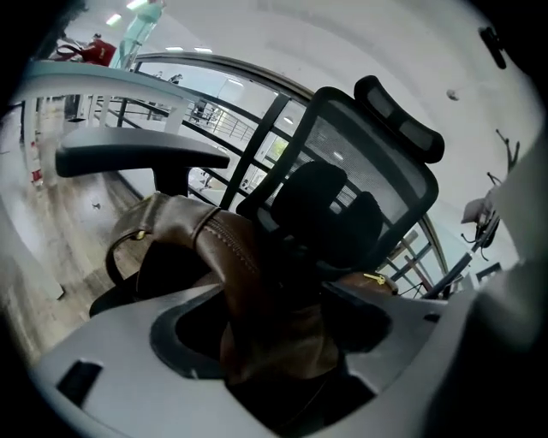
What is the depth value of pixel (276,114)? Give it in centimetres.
47.8
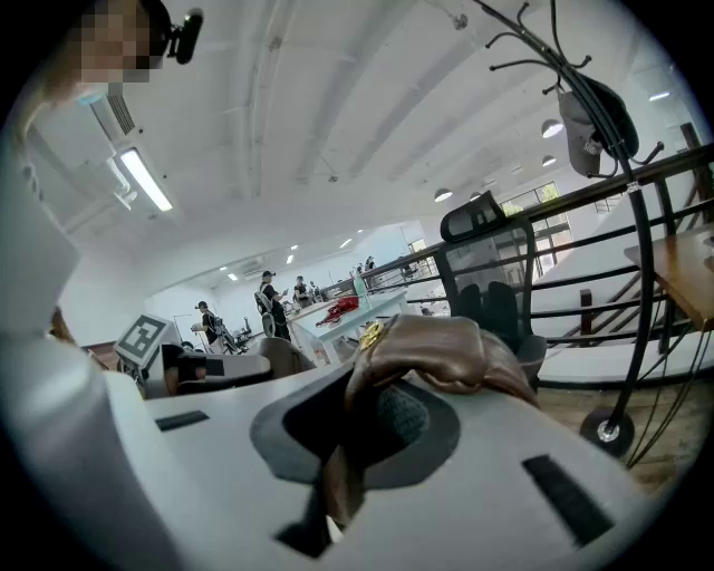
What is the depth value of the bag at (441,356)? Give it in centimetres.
7.5
